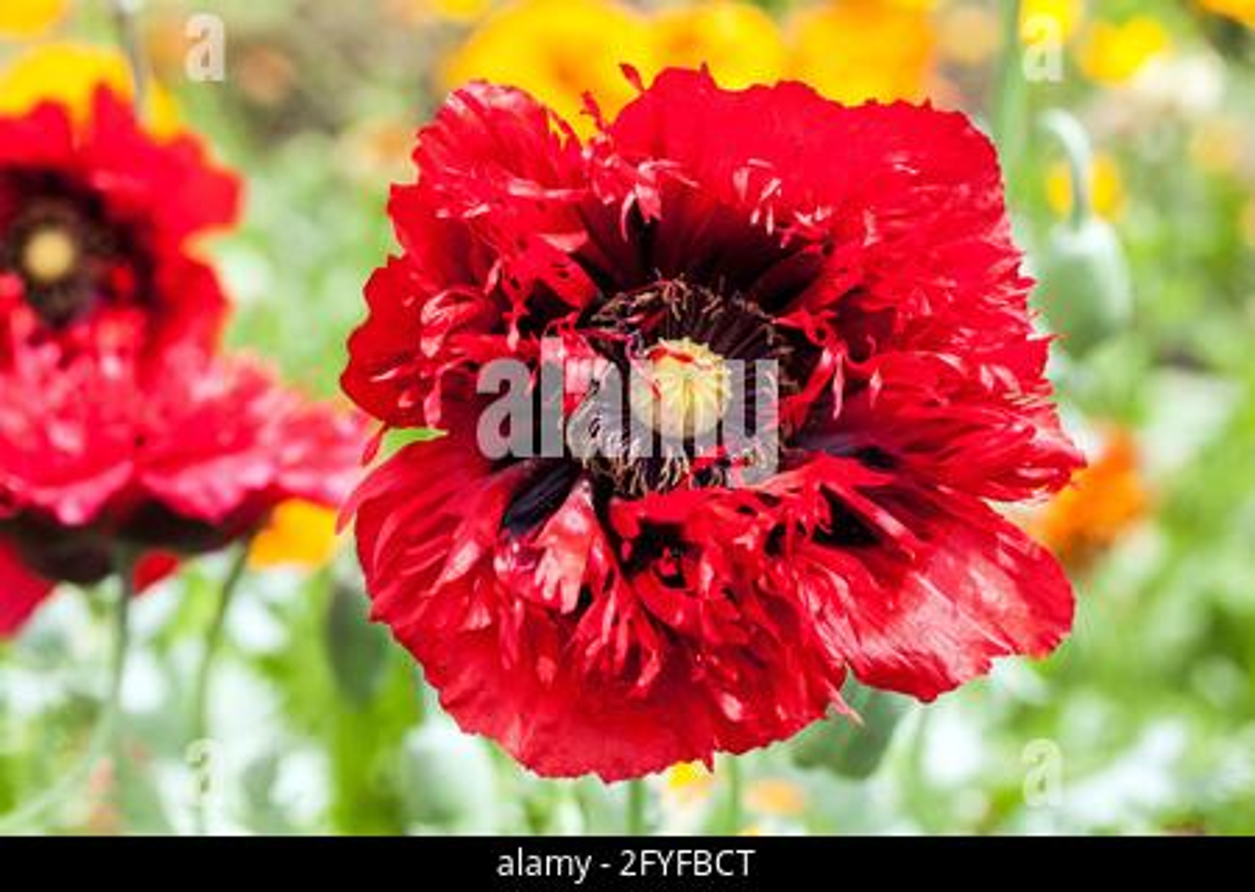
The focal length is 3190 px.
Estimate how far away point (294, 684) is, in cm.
67.0
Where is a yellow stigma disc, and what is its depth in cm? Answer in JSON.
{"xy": [681, 388], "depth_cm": 43.9}
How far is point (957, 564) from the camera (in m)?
0.42
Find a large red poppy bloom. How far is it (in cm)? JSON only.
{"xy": [673, 539], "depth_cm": 42.7}
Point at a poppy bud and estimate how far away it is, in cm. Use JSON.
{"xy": [1080, 257], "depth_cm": 53.9}
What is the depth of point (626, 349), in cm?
44.2
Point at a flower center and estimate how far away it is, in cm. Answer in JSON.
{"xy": [679, 388], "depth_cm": 43.9}
